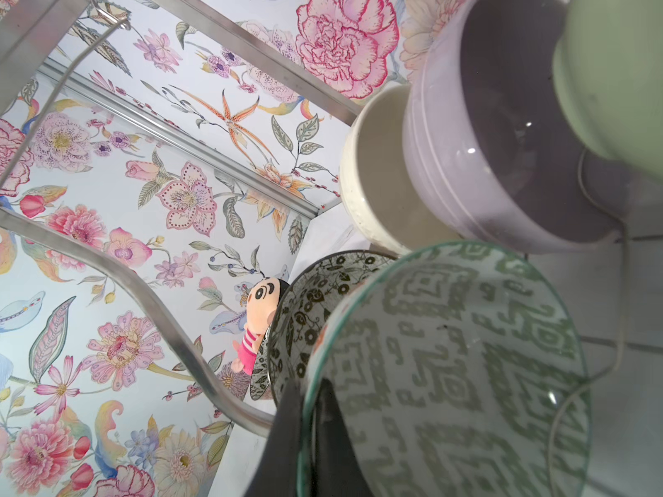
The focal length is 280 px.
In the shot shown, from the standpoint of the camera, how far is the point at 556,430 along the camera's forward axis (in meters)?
0.12

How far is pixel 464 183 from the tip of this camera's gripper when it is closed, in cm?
9.4

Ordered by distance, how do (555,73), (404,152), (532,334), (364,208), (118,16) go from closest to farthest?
(555,73)
(532,334)
(404,152)
(364,208)
(118,16)

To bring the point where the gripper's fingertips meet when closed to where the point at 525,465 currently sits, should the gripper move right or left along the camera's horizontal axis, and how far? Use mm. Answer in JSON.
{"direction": "right", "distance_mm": 86}

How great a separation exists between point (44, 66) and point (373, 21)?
740 millimetres

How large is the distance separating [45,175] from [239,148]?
423 millimetres

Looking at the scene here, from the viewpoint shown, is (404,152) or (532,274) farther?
(404,152)

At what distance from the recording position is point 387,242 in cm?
17.9

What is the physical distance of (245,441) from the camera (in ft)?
1.70

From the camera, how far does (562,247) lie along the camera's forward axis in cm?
11.5

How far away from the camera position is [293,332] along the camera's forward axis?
0.18 meters

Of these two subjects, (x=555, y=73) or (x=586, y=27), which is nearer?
(x=586, y=27)

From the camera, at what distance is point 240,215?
0.72 metres

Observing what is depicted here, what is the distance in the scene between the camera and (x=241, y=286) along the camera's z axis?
70.7 centimetres

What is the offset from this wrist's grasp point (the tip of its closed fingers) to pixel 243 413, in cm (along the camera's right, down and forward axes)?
(-5.2, 6.2, 9.8)

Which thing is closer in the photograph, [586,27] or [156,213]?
[586,27]

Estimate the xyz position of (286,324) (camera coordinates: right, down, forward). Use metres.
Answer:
(-0.030, 0.044, 0.174)

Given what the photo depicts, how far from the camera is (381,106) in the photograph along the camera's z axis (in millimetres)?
181

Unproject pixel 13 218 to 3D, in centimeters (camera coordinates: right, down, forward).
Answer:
(-18.9, -1.7, 14.6)

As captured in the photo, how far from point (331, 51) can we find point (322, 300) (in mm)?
306

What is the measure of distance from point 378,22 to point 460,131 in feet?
0.91

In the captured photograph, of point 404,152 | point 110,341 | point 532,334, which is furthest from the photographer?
point 110,341

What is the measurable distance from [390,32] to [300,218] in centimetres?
53.0

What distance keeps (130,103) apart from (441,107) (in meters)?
0.76

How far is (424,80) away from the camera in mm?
118

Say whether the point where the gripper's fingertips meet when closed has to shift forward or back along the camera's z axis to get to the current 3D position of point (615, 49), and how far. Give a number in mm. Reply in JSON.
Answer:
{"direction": "back", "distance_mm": 20}

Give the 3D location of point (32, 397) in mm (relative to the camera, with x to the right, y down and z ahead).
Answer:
(-598, 280, 509)
